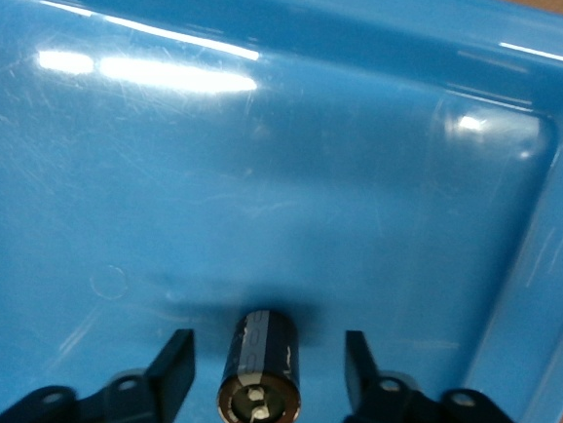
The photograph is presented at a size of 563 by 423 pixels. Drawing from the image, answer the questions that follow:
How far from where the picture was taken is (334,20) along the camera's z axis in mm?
117

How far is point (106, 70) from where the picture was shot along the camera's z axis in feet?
0.473

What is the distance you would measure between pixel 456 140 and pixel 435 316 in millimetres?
79

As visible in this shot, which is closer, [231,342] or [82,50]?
[82,50]

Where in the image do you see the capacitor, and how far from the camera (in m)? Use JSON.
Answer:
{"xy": [260, 372], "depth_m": 0.132}

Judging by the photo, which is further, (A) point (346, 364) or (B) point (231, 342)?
(B) point (231, 342)

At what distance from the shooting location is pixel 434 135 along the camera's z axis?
5.80 inches

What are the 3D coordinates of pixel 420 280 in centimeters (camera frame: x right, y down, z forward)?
(6.1, 3.0, 16.4)

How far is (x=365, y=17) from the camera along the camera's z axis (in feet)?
0.370

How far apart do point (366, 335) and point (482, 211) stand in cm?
7.5

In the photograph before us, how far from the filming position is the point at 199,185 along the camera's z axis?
15.5 cm

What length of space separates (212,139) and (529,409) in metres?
0.170

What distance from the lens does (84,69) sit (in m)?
0.144

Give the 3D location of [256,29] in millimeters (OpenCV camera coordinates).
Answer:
(-9, -63, 131)

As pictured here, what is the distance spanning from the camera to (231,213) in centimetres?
15.8

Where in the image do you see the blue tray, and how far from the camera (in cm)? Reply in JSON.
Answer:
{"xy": [270, 127], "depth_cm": 14.8}

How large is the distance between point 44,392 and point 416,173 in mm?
145

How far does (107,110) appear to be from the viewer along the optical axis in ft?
0.486
